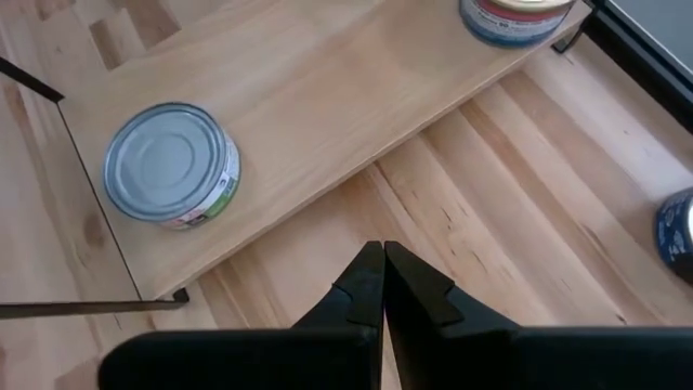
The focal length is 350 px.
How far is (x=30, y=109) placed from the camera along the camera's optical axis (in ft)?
1.162

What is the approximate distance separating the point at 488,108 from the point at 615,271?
16.4 centimetres

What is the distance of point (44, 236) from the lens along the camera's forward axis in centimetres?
31.2

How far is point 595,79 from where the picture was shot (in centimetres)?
31.3

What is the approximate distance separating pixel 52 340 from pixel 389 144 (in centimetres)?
31.5

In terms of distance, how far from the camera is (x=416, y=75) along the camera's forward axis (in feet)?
0.903

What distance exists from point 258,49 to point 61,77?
0.768ft

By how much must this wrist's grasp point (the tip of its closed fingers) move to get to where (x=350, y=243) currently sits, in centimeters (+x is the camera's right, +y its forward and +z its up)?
(-1.2, 18.1, -1.9)

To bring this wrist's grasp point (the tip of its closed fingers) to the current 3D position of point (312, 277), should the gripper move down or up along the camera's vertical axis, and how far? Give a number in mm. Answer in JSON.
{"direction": "down", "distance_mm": 47}

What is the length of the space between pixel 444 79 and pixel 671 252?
0.210 m

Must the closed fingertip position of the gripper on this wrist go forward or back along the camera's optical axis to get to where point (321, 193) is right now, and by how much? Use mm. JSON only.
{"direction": "forward", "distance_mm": 150}

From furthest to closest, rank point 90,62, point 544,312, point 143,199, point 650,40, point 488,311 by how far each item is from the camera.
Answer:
point 90,62
point 650,40
point 544,312
point 143,199
point 488,311

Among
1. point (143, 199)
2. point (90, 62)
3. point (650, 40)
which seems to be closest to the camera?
point (143, 199)

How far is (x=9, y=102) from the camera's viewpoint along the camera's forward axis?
359 millimetres

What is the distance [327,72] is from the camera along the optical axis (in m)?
0.283

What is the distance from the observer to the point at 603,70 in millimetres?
315

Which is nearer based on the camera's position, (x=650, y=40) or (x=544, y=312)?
(x=544, y=312)

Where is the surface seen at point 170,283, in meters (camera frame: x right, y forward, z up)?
(-0.127, 0.245, -0.060)

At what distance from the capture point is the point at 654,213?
0.908 ft

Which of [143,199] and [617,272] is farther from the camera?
[617,272]

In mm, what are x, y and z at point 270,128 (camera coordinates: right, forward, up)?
(-63, 273, 53)

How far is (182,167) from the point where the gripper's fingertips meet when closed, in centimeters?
18.2

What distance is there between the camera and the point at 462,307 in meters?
0.066

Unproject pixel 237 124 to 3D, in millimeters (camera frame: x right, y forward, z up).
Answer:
(-90, 277, 57)

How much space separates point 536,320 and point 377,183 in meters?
0.161

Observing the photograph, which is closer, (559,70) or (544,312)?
(544,312)

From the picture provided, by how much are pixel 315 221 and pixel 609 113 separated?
271 mm
